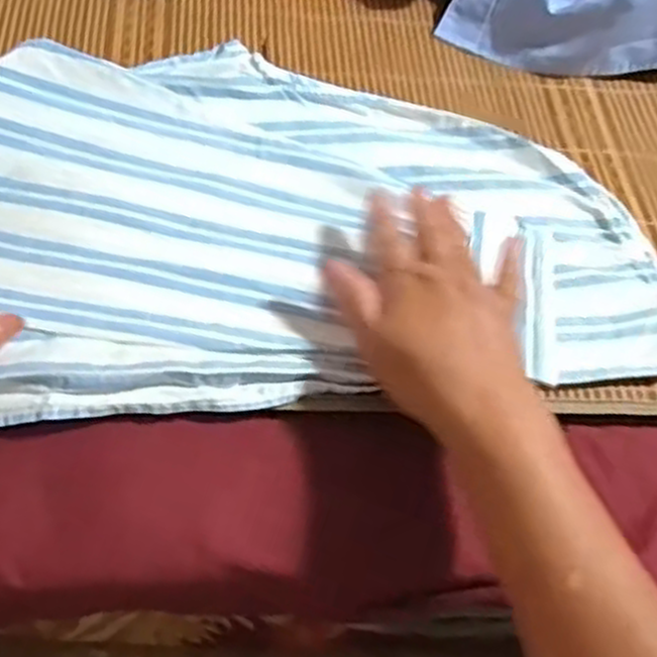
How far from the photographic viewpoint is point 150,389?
44.5 cm

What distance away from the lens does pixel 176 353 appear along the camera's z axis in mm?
461

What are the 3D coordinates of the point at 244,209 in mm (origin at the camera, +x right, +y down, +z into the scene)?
(-60, -82, 540)

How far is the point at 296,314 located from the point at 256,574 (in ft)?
0.51

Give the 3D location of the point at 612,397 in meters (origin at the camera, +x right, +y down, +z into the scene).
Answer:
(0.167, 0.040, 0.525)

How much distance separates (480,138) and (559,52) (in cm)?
12.0

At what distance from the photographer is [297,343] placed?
19.01 inches

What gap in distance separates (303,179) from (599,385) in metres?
0.23

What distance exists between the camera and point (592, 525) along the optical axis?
395 mm

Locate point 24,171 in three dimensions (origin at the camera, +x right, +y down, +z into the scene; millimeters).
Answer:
(-206, -107, 505)

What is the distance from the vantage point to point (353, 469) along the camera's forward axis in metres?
0.47

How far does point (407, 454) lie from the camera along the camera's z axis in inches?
18.69

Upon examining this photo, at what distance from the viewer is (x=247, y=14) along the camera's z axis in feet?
2.12

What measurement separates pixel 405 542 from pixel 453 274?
6.11 inches

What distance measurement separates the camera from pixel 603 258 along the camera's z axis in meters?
0.58

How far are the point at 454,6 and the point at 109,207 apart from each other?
1.173ft

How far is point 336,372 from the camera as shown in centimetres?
48.0
